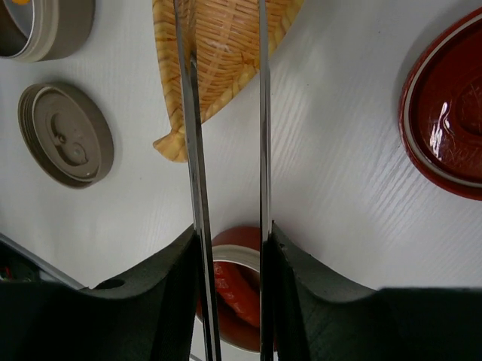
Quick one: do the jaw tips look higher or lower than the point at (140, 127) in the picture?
The jaw tips are lower in the picture.
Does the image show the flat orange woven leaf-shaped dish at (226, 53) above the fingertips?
Yes.
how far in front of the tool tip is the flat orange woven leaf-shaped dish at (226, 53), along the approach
Still 129 mm.
